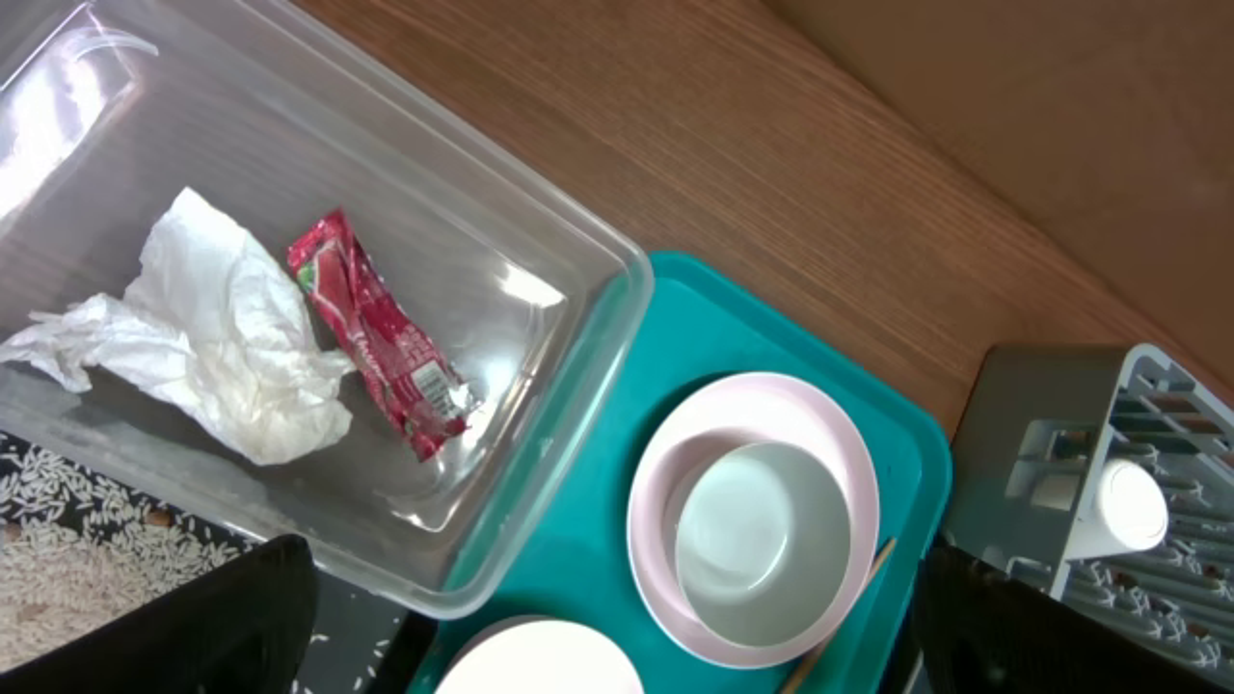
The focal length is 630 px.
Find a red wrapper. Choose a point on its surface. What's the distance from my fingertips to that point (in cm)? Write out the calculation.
Where the fingertips would meet: at (613, 570), depth: about 9.5 cm
Red wrapper: at (417, 388), depth: about 33.8 cm
Forward = object depth - fingertip depth = 33.8 - 9.5 = 24.3 cm
Right of the fingertips: about -10.8 cm
Down from the fingertips: about -1.2 cm
Total distance = sqrt(forward^2 + right^2 + down^2) = sqrt(24.3^2 + (-10.8)^2 + (-1.2)^2) = 26.6 cm
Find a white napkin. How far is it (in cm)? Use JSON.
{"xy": [203, 338], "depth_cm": 28.4}
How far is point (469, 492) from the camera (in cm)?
35.8
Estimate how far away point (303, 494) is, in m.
0.33
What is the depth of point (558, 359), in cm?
37.6
